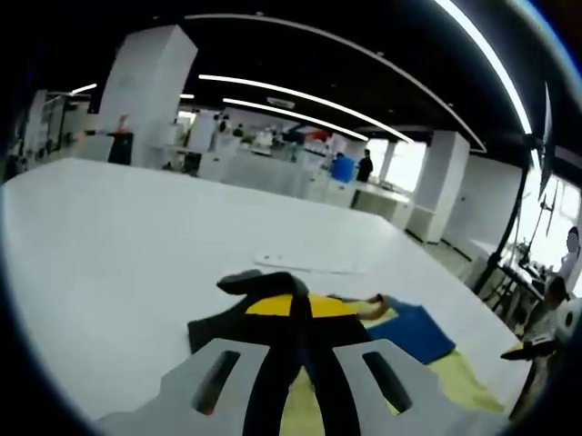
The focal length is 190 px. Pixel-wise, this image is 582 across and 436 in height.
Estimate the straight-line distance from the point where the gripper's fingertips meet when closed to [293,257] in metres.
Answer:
0.336

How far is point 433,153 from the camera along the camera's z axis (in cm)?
343.5

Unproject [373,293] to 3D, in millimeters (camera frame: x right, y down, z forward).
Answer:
(166, 177, 383)

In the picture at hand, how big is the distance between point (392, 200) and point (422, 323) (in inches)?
106.70

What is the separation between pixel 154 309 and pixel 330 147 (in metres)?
5.918

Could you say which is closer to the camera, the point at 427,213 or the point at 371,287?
the point at 371,287

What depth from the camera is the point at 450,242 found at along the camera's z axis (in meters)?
3.461

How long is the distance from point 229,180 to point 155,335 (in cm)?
96.2

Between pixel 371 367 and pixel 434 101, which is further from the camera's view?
pixel 434 101

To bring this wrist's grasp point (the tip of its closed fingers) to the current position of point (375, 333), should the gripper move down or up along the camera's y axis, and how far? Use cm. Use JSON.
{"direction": "down", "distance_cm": 15.3}

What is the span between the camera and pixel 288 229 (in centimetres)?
61.1

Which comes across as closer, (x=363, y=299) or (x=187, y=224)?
(x=363, y=299)

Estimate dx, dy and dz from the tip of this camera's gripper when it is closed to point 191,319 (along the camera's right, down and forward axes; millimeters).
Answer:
(-159, 107, 101)

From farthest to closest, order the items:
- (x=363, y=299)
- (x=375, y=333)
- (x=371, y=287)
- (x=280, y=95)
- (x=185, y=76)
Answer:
1. (x=280, y=95)
2. (x=185, y=76)
3. (x=371, y=287)
4. (x=363, y=299)
5. (x=375, y=333)

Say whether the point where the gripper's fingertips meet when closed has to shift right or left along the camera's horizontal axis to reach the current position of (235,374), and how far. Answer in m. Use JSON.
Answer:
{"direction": "left", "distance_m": 0.018}

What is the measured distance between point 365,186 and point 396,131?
301.5 centimetres

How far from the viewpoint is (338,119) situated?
18.307 ft

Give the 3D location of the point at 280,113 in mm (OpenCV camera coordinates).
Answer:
(-579, -3212, 5492)

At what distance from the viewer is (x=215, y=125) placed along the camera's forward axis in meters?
2.011

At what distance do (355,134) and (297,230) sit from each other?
6067 millimetres

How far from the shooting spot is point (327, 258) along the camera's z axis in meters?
0.493

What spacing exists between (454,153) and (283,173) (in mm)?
3907

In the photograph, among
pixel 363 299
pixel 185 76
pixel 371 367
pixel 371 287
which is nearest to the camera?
pixel 371 367

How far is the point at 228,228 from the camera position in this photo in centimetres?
51.4

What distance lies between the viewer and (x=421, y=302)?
37.0 cm

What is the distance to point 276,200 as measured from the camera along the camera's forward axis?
2.918ft

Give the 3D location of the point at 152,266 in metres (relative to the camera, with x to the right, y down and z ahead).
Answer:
(-0.289, 0.103, 0.290)
